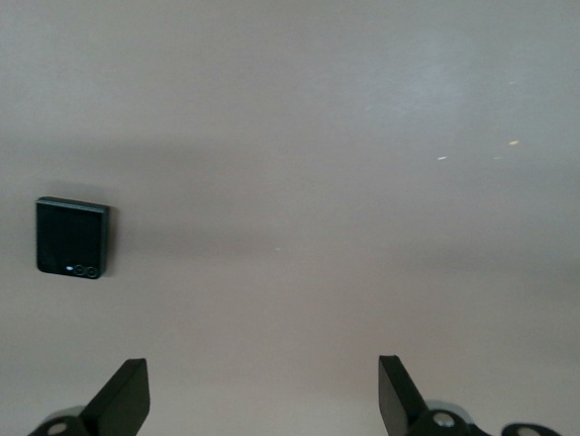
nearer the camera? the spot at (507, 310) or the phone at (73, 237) The phone at (73, 237)
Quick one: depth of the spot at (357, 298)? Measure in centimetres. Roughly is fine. 47 centimetres
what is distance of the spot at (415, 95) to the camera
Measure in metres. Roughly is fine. 0.41 metres
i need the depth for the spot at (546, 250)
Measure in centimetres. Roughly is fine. 46 centimetres
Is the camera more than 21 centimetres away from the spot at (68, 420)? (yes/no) No
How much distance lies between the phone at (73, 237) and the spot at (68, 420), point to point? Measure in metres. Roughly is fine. 0.35 metres
